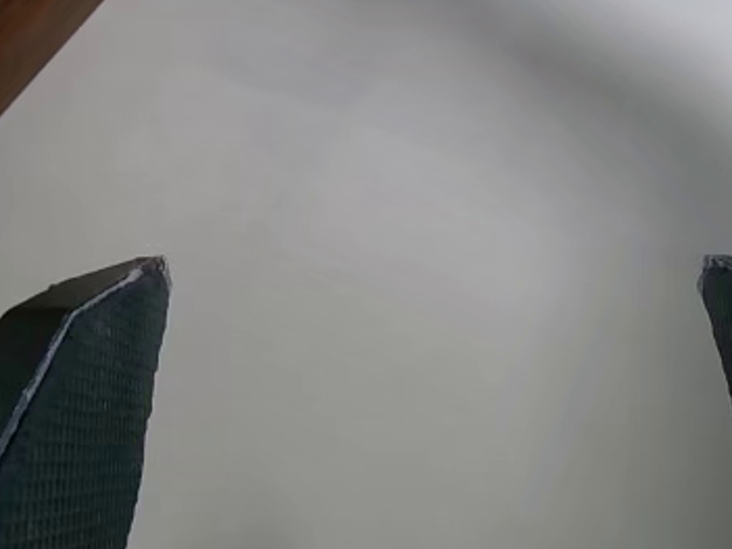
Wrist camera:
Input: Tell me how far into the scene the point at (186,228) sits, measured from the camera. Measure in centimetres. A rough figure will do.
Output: 20cm
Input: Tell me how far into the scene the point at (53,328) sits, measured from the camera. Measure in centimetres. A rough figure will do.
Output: 7cm
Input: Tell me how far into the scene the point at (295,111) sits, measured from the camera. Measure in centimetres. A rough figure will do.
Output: 25cm
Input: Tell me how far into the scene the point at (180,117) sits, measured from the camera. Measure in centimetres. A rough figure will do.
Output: 23cm
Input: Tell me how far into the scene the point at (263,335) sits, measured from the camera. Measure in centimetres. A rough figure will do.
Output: 19cm
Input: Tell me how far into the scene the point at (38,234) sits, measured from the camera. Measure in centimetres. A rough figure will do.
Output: 19cm
